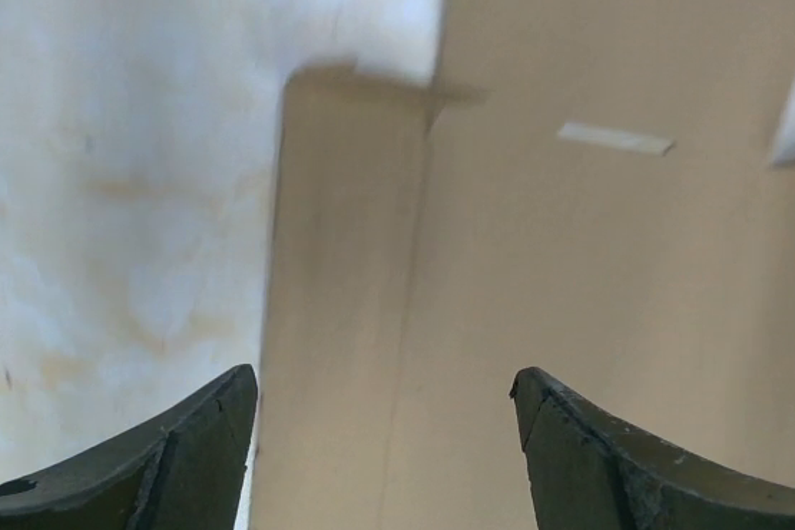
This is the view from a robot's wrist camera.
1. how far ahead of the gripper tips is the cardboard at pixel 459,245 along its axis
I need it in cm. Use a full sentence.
To be level with the cardboard at pixel 459,245, the gripper must still advance 9.5 cm.
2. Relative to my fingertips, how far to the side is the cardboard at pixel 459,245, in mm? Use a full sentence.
The sideways correction needed to align the end effector with the cardboard at pixel 459,245 is 29 mm to the right.
